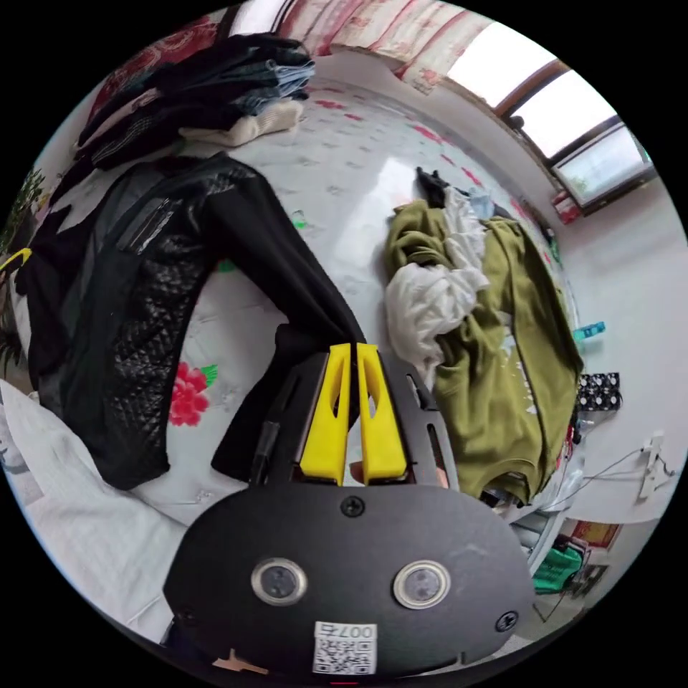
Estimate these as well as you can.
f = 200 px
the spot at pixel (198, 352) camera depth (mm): 268
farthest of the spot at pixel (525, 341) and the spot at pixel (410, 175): spot at pixel (410, 175)
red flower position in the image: (188, 401)
